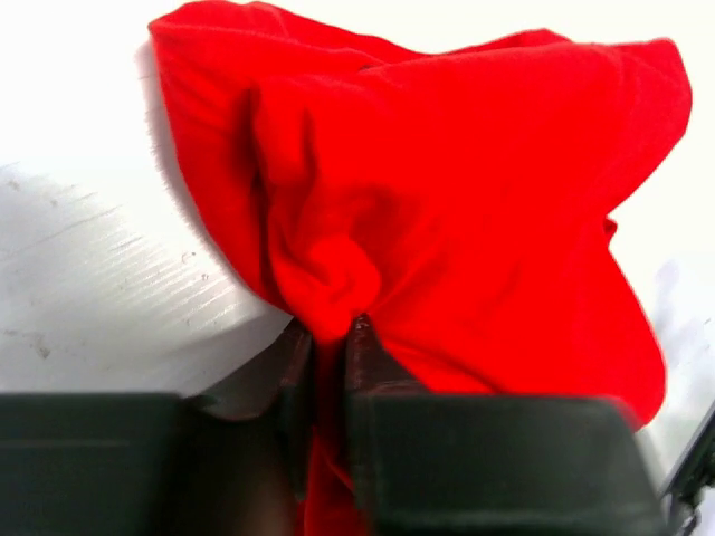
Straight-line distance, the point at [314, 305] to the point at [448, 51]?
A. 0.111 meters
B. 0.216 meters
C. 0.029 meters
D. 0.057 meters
A. 0.111 meters
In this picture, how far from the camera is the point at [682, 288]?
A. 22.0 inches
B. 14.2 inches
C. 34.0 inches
B. 14.2 inches
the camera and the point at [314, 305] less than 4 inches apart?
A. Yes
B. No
B. No
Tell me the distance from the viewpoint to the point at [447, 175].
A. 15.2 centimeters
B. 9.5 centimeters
A. 15.2 centimeters
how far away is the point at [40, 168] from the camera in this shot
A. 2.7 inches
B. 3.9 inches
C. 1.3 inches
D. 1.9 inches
B. 3.9 inches
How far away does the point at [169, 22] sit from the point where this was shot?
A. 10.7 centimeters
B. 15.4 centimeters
A. 10.7 centimeters
